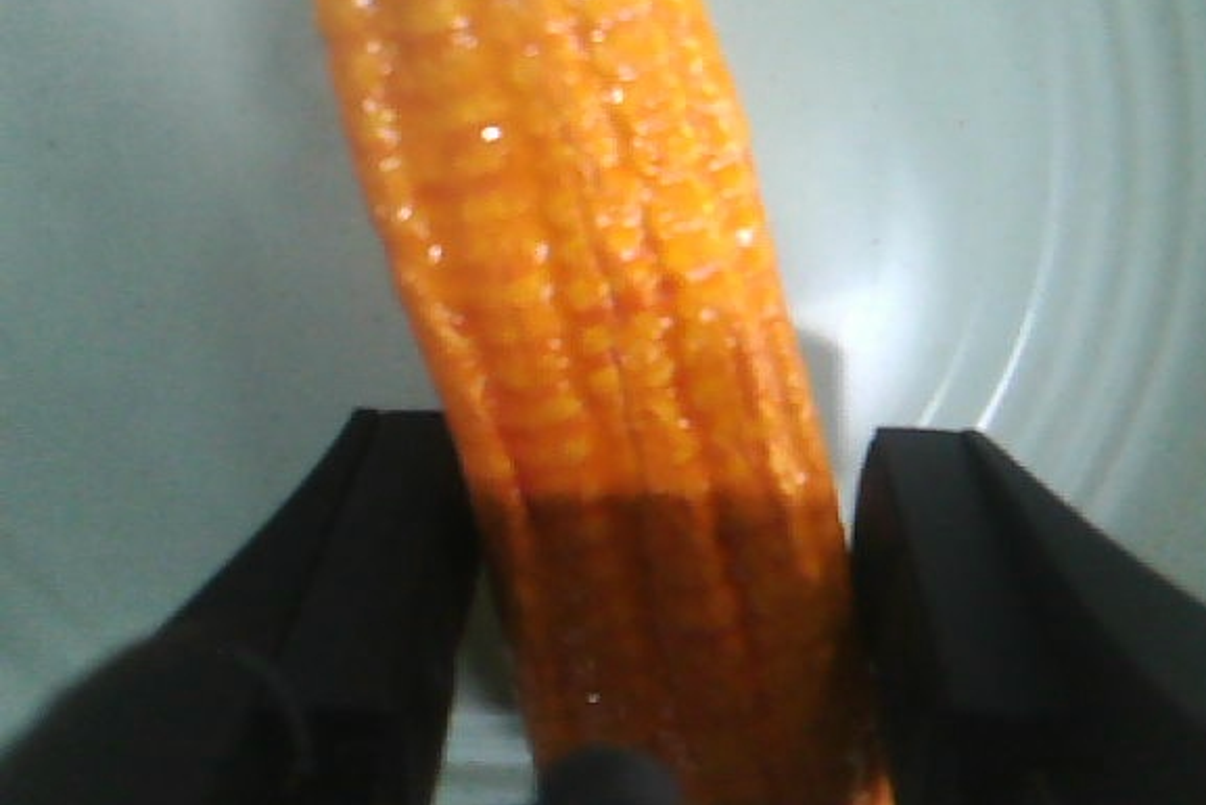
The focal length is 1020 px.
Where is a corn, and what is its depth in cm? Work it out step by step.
Pixel: (546, 118)
Edge pixels: (423, 348), (773, 257)
Apparent span = √((773 - 423)² + (348 - 257)²) = 362 px
Physical span ≈ 3.5 cm
Depth = focal length · physical span / apparent span = 1020 · 3.5 / 362 = 9.9 cm
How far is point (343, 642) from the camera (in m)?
0.079
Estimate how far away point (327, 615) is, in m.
0.082
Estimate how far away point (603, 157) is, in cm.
9.4
